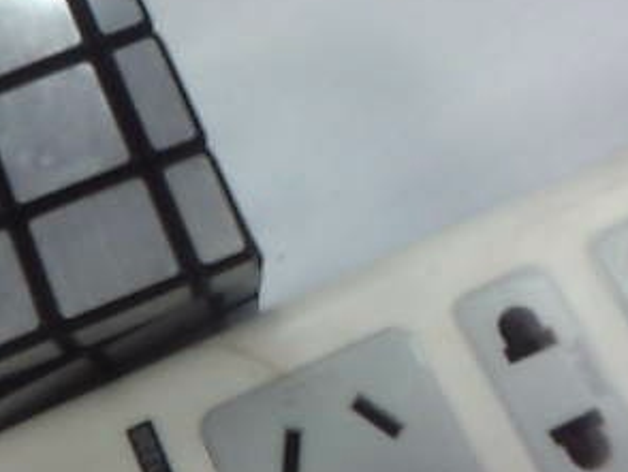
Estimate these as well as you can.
How far is pixel (353,77) from where the picture was taken, in millimeters? About 197 mm
Less than 69 mm between the lens and pixel (16,227)? Write 1 for yes and 0 for no. 0
how far past pixel (624,315) is pixel (618,37), depth-wise
Report lengths in millimeters. About 53 mm
Determine whether pixel (122,460) is located at a distance greater than 94 mm from the camera. Write 1 for yes and 0 for no. 1
For this image, determine the depth of pixel (142,451). Report lengths in millimeters. About 138 mm
What's the depth to pixel (569,362), in millimeters? About 147 mm
